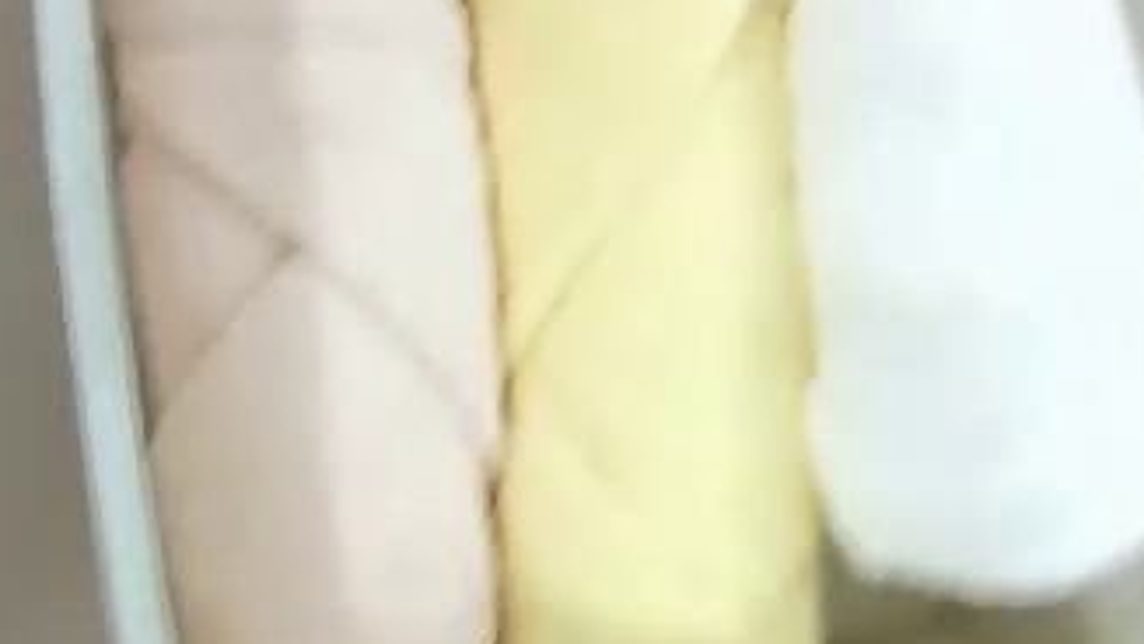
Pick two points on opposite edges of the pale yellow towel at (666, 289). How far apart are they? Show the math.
True size ≈ 6.3 cm
Endpoints: (504, 297), (801, 283)
Size in the image = √((801 − 504)² + (297 − 283)²) = 297 px
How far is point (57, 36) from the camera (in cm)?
17.5
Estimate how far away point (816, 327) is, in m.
0.255
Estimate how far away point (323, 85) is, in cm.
24.2
